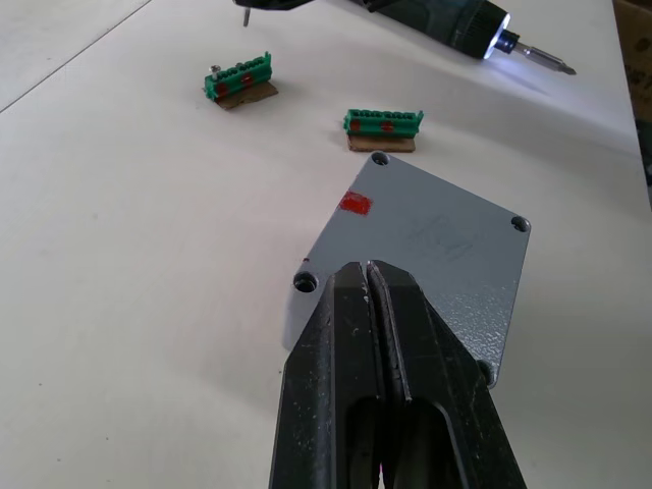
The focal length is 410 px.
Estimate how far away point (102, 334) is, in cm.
16.7
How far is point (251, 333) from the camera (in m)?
0.178
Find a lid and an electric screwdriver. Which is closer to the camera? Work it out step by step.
Lid: at (428, 234), depth ≈ 14.6 cm
Electric screwdriver: at (438, 20), depth ≈ 31.9 cm
Depths: 14.6 < 31.9
Answer: lid
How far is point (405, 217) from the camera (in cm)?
14.9
